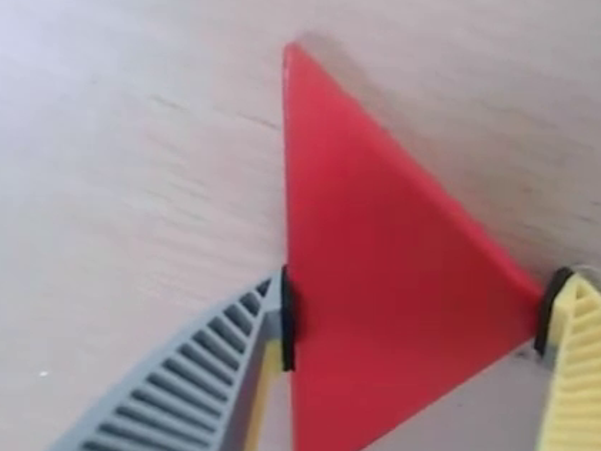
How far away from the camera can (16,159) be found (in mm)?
119

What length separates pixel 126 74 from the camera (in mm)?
109

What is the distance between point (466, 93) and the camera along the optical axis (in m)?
0.10

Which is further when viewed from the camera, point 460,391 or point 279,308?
point 460,391

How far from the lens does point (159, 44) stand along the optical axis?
10.6cm

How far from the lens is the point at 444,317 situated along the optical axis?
0.402ft

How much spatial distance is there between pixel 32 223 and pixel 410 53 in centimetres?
7.7

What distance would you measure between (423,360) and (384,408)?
0.01 m

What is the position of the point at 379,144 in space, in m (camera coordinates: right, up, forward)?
(0.013, 0.014, 0.109)

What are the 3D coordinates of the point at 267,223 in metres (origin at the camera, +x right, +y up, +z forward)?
(-0.006, 0.000, 0.121)

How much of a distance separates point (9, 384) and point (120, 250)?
44mm

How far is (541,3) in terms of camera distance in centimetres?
9.7

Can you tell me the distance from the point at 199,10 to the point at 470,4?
0.04 metres

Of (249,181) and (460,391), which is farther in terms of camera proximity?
(460,391)

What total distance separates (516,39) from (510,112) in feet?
0.04

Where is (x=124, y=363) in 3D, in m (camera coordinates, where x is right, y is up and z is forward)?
(-0.037, -0.029, 0.140)

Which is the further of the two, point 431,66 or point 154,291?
point 154,291

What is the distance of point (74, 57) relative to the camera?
0.11m

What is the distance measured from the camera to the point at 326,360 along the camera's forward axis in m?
0.13

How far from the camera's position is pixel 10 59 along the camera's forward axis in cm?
10.9

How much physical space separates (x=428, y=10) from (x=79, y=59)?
57mm
